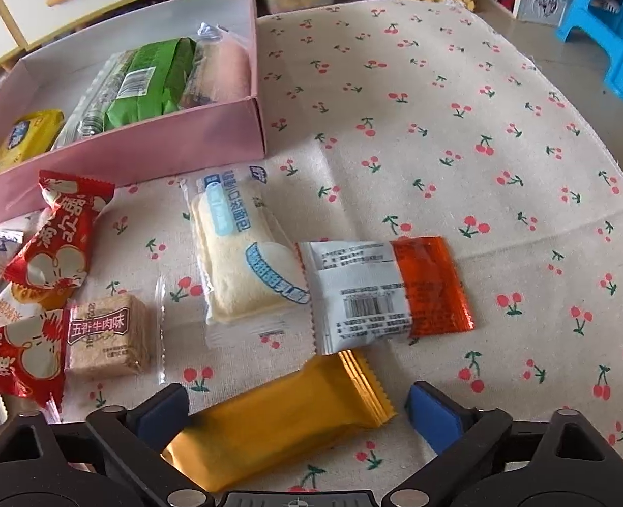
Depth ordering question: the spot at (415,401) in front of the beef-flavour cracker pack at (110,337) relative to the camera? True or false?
True.

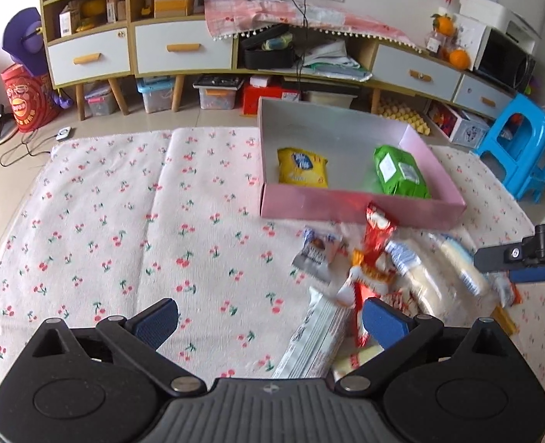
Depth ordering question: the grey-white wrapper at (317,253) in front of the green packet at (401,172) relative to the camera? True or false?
True.

